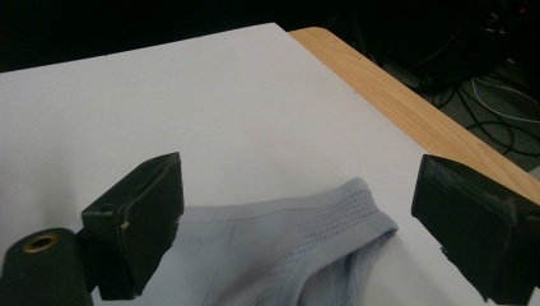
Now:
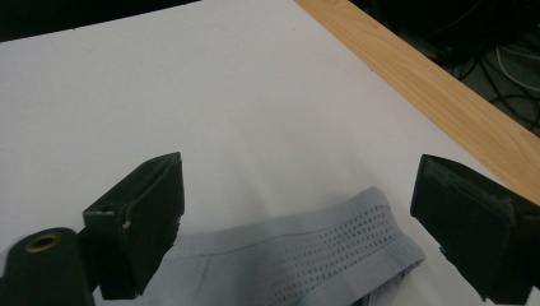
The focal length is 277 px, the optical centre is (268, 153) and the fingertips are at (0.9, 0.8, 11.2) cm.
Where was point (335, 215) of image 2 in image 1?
[328, 197]
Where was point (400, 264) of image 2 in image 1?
[378, 231]
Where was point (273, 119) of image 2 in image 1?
[275, 129]
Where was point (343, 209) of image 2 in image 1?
[335, 193]
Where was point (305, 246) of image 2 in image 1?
[306, 219]
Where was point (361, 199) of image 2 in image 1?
[348, 186]
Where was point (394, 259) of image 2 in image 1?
[373, 227]
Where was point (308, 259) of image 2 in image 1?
[309, 226]
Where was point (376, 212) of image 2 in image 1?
[360, 194]
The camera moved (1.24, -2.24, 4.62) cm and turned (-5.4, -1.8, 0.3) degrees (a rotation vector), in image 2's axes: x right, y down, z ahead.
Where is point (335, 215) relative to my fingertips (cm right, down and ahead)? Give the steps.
Match in image 1: (328, 197)
Lens distortion: small
Corrected for the turn = (328, 197) rotated by (5.4, 1.8, -0.3) degrees = (337, 170)
Shift in y = 170 − 215 = -45 px
Pixels from centre = 170 − 153 = 17 px
Depth = (focal length × move down − pixels from centre × move ahead) ÷ shift = (277 × (-2.24) − 17 × 4.62) ÷ (-45) = (-620.48 − 78.54) ÷ (-45) = -699.02 ÷ (-45) = 15.5 cm
Right of the camera = (x − centre x) × depth ÷ focal length = (335 − 268) × 15.5 ÷ 277 = 3.7 cm
Down from the camera = (y − centre y) × depth ÷ focal length = (215 − 153) × 15.5 ÷ 277 = 3.5 cm
From the fingertips = (right, down, depth) − fingertips = (3.7, 3.5, 15.5) − (0.9, 0.8, 11.2) = (2.8, 2.7, 4.3) cm
Between the fingers? no
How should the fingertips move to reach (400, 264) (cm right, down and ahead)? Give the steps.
Match in image 1: (378, 231)
Lens distortion: small
Corrected for the turn = (378, 231) rotated by (5.4, 1.8, -0.3) degrees = (386, 204)
Shift in y = 204 − 264 = -60 px
Pixels from centre = 204 − 153 = 51 px
Depth = (focal length × move down − pixels from centre × move ahead) ÷ shift = (277 × (-2.24) − 51 × 4.62) ÷ (-60) = (-620.48 − 235.62) ÷ (-60) = -856.1 ÷ (-60) = 14.3 cm
Right of the camera = (x − centre x) × depth ÷ focal length = (400 − 268) × 14.3 ÷ 277 = 6.8 cm
Down from the camera = (y − centre y) × depth ÷ focal length = (264 − 153) × 14.3 ÷ 277 = 5.7 cm
From the fingertips = (right, down, depth) − fingertips = (6.8, 5.7, 14.3) − (0.9, 0.8, 11.2) = (5.9, 4.9, 3.1) cm
Between the fingers? no
